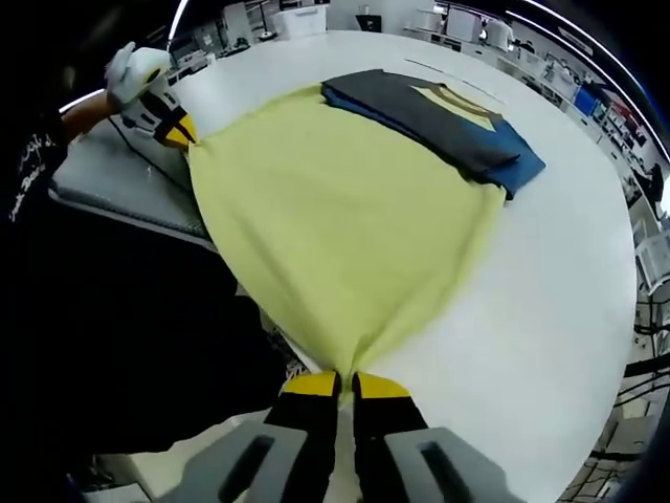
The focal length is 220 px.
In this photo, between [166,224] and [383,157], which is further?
[383,157]

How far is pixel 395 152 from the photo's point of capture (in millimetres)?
191

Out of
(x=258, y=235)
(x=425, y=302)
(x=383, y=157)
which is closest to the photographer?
(x=425, y=302)

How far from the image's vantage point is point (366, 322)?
12.4 centimetres

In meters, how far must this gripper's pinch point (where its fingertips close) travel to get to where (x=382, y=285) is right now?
0.048

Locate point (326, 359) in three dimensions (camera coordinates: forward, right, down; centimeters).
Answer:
(11.7, -1.0, 5.1)

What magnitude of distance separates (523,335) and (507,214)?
0.365 ft

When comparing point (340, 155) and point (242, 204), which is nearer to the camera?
point (242, 204)

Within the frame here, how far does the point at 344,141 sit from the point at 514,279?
20.0cm

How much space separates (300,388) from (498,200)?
0.692 feet

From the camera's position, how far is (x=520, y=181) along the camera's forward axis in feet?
0.569

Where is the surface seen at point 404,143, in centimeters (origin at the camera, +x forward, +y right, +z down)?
(19.8, 6.4, -13.3)

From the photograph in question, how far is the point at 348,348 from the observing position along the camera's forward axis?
0.379 feet

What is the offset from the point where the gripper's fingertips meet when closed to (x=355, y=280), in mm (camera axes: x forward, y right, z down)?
(9, -4, -49)

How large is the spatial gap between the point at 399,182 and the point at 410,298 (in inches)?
3.88

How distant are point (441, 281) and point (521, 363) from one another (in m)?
0.095

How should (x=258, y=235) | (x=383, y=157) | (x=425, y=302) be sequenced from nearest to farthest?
(x=425, y=302), (x=258, y=235), (x=383, y=157)

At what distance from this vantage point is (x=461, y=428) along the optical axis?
0.102m

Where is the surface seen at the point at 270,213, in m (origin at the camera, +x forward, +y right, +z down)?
(0.159, -0.056, -0.043)

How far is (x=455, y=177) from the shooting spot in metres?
0.178

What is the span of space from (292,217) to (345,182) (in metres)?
0.052

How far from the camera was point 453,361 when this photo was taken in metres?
0.121

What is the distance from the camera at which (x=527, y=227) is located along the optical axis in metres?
0.155

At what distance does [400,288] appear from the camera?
0.133 m

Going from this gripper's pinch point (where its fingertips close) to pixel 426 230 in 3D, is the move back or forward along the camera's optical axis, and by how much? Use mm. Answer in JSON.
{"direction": "forward", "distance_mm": 23}

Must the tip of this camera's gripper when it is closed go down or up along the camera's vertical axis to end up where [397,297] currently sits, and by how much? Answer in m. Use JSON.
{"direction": "up", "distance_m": 0.039}

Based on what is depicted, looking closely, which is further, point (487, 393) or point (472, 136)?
point (472, 136)
